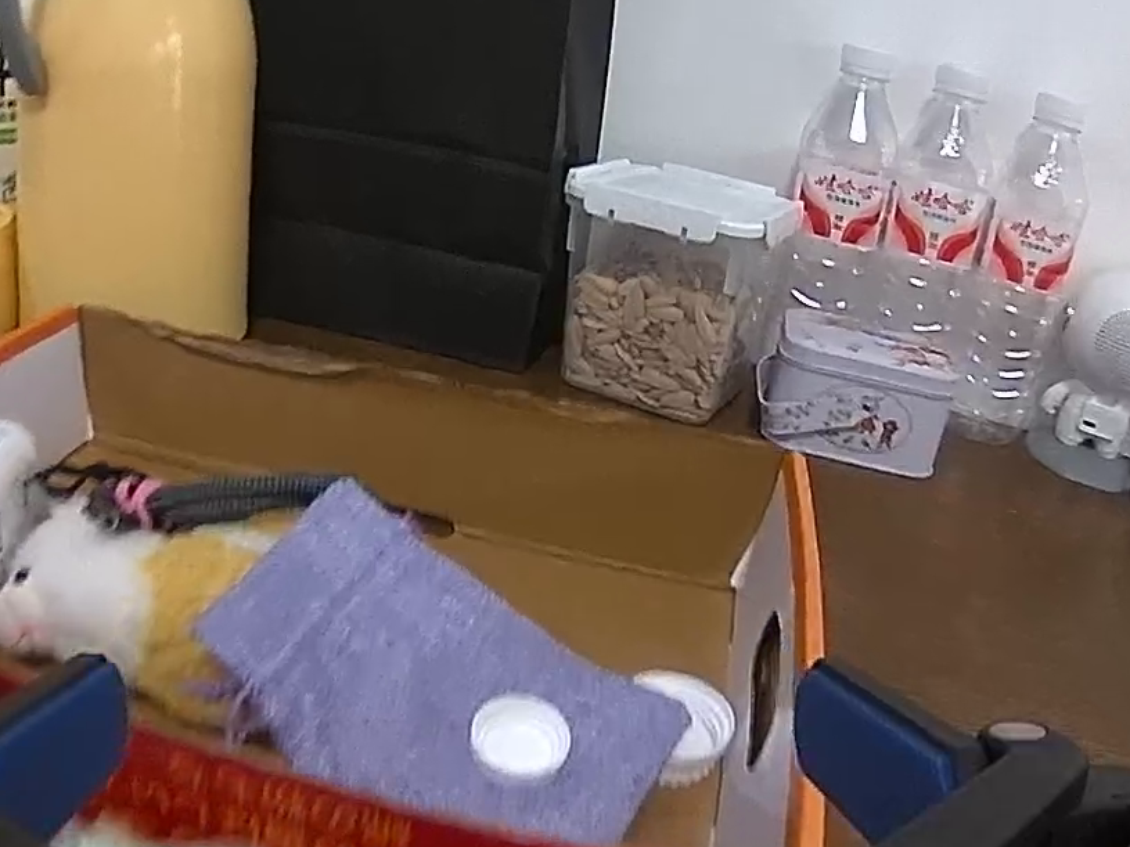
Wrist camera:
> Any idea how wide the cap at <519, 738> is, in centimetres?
3.0 centimetres
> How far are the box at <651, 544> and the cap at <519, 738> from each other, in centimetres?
14.8 centimetres
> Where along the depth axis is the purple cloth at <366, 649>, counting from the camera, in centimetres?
30.2 centimetres
